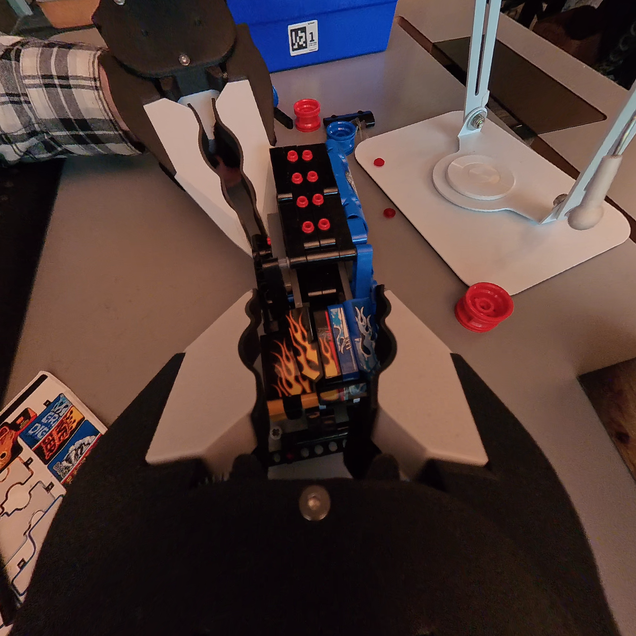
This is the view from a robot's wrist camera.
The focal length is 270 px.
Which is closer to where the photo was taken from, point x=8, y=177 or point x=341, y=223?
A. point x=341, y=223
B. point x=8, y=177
A
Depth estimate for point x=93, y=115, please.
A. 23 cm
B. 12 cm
A
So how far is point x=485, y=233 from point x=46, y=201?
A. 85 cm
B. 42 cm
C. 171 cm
B
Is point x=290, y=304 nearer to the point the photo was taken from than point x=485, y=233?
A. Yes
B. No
A
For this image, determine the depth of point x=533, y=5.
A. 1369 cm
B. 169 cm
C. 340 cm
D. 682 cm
B
